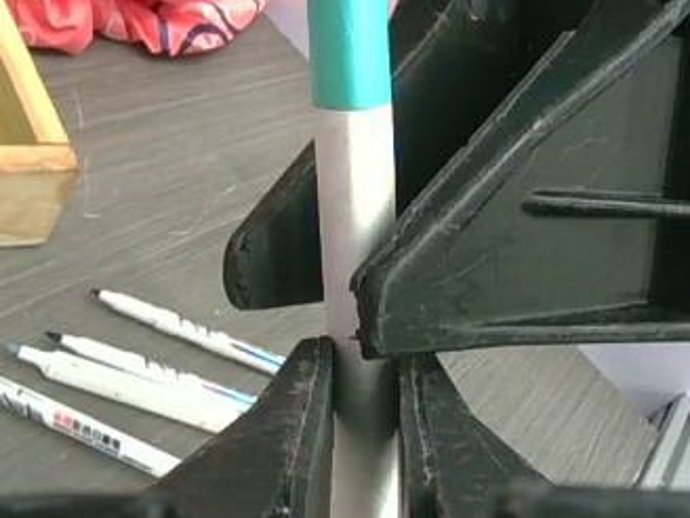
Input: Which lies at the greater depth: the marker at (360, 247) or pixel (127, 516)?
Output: the marker at (360, 247)
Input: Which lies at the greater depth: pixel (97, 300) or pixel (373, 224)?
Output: pixel (97, 300)
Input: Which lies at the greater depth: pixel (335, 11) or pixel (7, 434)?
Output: pixel (7, 434)
